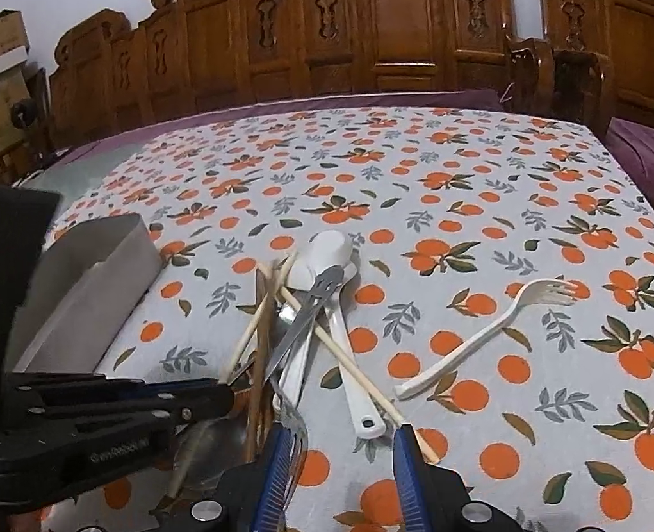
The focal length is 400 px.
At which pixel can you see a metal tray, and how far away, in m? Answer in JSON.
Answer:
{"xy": [112, 266], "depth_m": 0.285}

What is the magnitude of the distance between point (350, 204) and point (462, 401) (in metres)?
0.23

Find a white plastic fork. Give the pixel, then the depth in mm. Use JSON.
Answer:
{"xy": [468, 345], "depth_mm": 222}

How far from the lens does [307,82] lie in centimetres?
126.5

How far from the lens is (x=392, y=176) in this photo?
0.42 metres

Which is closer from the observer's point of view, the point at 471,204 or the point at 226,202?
the point at 471,204

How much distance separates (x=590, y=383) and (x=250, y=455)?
0.20 meters

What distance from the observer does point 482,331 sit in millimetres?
231

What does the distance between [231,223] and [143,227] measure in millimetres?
97

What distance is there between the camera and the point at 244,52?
1.28 m

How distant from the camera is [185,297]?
0.31 metres

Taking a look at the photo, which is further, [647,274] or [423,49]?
[423,49]

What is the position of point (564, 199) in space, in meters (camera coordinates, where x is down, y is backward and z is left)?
(-0.080, -0.357, -0.244)

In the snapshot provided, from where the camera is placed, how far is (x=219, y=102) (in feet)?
4.55

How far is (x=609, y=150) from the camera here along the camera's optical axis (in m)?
0.66

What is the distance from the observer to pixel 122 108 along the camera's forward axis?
1.52m

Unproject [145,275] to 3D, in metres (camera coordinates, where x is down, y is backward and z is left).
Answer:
(0.003, -0.325, 0.161)

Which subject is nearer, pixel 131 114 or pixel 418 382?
pixel 418 382

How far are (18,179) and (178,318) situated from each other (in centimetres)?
184.2
